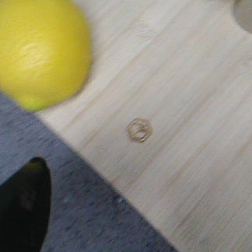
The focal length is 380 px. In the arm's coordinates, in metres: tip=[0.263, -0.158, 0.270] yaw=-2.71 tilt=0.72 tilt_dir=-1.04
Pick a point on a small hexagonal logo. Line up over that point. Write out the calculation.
Small hexagonal logo: at (138, 131)
Going straight down, the gripper lands at: (165, 206)
Error right in the picture ≈ -0.020 m
Error up in the picture ≈ 0.048 m
Picture right, in the arm's axes = (cos(yaw), sin(yaw)) = (cos(-2.71), sin(-2.71)) = (-0.908, -0.418)
Picture up, in the arm's axes = (-sin(yaw), cos(yaw)) = (0.418, -0.908)
Move = error right × picture right + error up × picture up = -0.020 × (-0.908, -0.418) + 0.048 × (0.418, -0.908) = (0.038, -0.035) m
Target = tip + move = (0.263, -0.158) + (0.038, -0.035) = (0.301, -0.193) m
Length of the move = √(0.038² + (-0.035)²) = 0.052 m
Already lined up (within 0.02 m)? 0.052 ≥ 0.02, so no
